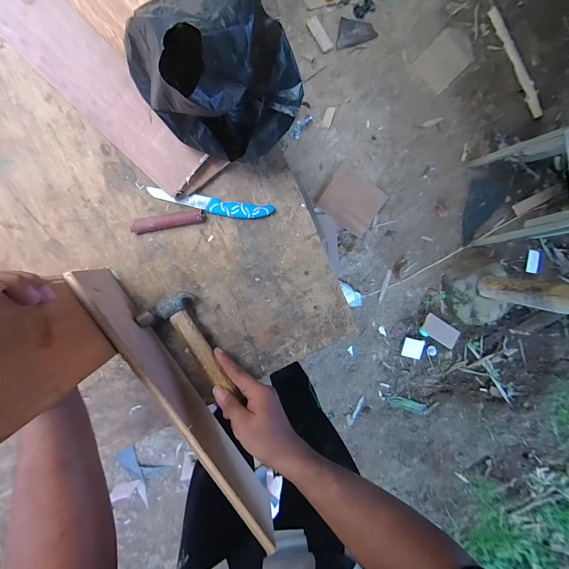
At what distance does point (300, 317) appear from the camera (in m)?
0.466

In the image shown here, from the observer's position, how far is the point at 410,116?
122.7 cm

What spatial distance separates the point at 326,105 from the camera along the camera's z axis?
3.866ft

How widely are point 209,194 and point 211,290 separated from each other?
0.480ft

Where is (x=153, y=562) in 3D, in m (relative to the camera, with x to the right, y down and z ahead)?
(-0.619, 1.297, 1.354)

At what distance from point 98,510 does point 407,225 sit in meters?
1.314

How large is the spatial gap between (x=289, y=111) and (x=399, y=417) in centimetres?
143.5

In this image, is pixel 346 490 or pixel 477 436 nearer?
pixel 346 490

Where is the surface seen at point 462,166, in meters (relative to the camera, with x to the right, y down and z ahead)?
(0.771, -0.515, 1.265)

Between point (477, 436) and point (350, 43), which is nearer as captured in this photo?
point (350, 43)

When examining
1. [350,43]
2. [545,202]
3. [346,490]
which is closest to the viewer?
[346,490]

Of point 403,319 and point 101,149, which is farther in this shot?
point 403,319

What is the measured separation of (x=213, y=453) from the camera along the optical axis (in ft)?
1.298

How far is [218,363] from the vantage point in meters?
0.407

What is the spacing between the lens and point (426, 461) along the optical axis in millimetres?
1386

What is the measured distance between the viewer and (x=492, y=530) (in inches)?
59.27

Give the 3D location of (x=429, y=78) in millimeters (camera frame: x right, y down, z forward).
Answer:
(606, -866, 1201)

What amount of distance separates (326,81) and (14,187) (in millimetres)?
1192

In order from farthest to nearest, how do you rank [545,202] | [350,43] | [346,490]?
[545,202] → [350,43] → [346,490]

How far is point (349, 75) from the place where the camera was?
3.804 ft

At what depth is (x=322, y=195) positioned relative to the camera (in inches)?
47.91

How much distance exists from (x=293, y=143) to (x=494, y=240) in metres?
0.948

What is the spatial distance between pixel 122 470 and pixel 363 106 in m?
1.931
